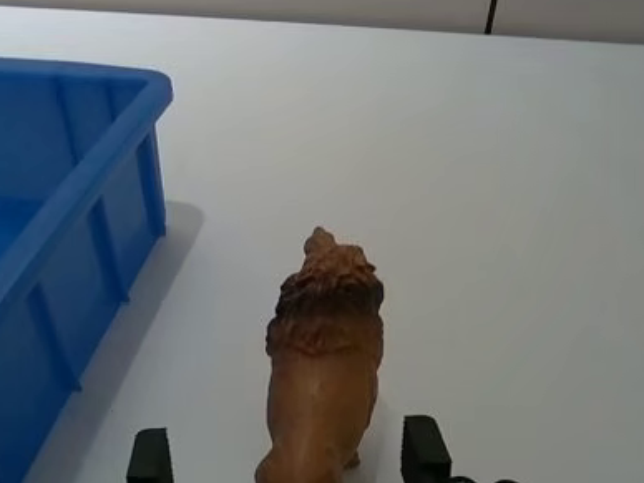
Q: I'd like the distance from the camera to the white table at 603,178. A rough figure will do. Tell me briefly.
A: 354 mm.
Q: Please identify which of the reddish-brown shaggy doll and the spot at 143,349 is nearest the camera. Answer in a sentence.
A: The reddish-brown shaggy doll is closer.
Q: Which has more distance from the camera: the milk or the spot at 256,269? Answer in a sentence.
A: I can't spot any milk.
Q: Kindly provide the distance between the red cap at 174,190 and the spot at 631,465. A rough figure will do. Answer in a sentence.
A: I don't see a red cap.
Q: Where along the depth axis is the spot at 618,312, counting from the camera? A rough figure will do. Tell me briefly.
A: 274 mm, roughly.
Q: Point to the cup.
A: The camera can't see the cup from here.
